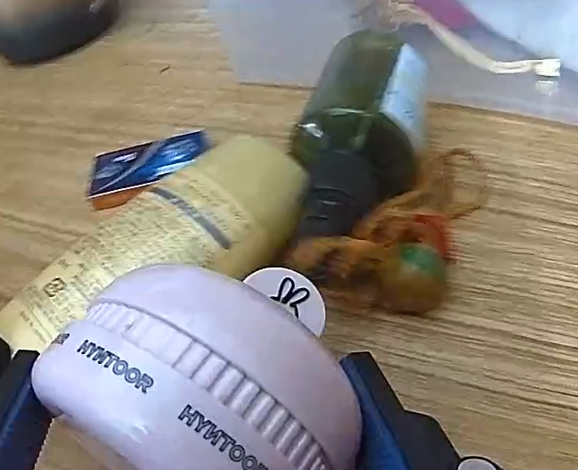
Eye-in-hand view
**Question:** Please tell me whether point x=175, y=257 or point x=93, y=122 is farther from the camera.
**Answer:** point x=93, y=122

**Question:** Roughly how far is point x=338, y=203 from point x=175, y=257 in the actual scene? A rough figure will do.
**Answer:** 5 cm

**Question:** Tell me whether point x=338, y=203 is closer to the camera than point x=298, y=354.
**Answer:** no

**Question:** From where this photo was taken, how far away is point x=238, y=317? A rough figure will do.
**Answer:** 9 cm

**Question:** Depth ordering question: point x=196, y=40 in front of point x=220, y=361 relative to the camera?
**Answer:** no

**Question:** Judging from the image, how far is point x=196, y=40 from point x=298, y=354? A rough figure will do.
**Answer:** 24 cm

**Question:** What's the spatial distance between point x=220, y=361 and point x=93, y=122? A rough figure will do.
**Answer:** 20 cm

